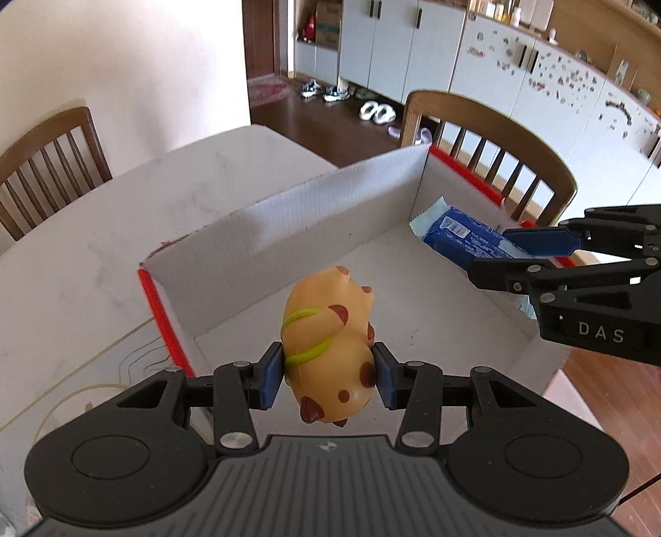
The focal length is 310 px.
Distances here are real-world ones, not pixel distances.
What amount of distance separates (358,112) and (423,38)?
2.717ft

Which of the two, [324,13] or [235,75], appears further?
[324,13]

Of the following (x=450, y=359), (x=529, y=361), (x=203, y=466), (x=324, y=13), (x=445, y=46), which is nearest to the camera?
(x=203, y=466)

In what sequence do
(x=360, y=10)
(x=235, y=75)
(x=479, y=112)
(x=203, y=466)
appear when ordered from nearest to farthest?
(x=203, y=466) → (x=479, y=112) → (x=235, y=75) → (x=360, y=10)

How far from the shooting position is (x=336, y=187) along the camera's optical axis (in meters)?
0.244

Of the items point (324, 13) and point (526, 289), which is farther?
point (324, 13)

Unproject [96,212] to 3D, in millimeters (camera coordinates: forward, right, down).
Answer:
(353, -339, -92)

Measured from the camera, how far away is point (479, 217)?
10.27 inches

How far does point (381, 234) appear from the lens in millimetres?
339

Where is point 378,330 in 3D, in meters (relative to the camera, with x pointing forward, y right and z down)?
(0.273, 0.046, 0.050)

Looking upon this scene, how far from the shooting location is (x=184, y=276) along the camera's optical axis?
0.203 meters

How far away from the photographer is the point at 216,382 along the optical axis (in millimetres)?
88

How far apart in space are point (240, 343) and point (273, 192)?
0.676 feet

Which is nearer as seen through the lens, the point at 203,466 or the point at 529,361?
the point at 203,466

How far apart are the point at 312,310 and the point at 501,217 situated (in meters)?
0.201

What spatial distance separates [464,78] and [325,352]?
1.911 metres

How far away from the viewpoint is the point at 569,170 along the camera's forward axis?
46.2 centimetres

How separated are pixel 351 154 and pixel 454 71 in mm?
848

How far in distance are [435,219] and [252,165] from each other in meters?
0.314

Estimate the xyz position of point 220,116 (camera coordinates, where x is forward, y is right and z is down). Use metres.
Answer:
(1.068, -0.427, -0.633)

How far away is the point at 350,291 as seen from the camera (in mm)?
146

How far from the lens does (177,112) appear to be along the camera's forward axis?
0.932 meters

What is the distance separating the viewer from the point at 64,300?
0.883 feet
